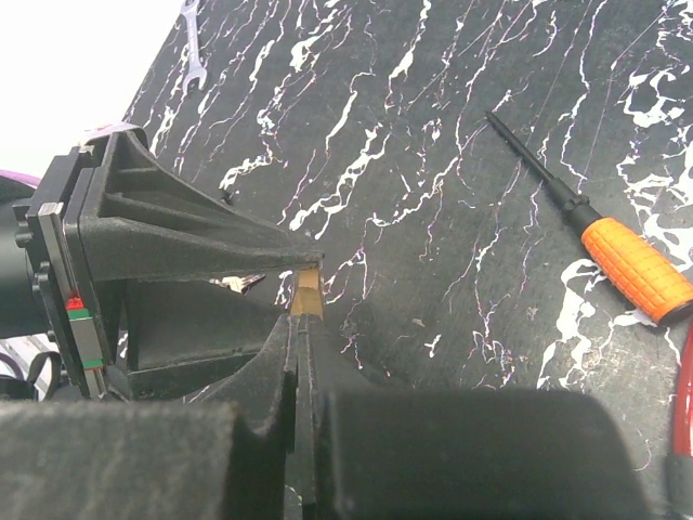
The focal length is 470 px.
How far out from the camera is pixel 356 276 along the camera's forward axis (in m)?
0.358

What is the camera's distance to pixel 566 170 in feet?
1.041

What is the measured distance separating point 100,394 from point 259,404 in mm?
127

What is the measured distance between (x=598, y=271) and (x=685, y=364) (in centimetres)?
6.5

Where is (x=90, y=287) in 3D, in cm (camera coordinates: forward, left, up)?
(14.6, 8.4, -0.9)

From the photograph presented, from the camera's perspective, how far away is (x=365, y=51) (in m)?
0.439

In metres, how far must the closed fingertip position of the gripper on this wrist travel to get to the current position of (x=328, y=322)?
0.209

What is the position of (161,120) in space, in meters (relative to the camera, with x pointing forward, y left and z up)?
(0.555, 0.225, 0.170)

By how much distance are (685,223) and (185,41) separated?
571 millimetres

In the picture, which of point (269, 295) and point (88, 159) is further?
point (269, 295)

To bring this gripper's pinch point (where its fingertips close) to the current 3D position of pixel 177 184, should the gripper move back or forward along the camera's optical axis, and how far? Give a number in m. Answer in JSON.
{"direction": "forward", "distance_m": 0.043}

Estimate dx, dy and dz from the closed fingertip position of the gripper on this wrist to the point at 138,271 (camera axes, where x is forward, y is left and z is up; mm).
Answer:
(0, 47, 15)

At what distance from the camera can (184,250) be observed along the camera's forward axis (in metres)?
0.151

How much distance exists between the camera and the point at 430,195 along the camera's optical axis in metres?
0.355

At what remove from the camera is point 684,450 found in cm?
23.1

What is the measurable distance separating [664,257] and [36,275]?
0.307m

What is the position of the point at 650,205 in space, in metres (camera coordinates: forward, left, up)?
(0.288, -0.176, 0.032)

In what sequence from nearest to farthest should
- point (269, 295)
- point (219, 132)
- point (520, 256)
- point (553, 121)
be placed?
point (520, 256) < point (553, 121) < point (269, 295) < point (219, 132)

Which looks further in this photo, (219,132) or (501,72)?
(219,132)

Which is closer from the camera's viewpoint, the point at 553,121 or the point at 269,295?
the point at 553,121

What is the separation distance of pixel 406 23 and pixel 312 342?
1.295 ft

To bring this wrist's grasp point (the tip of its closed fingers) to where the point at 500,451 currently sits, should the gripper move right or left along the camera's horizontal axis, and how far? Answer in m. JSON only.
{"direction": "right", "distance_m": 0.031}

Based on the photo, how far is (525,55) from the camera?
361 mm

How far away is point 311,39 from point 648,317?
388mm

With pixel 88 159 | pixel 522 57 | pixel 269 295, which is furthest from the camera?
pixel 269 295

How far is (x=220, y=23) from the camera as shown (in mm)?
570

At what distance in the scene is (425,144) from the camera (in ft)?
1.224
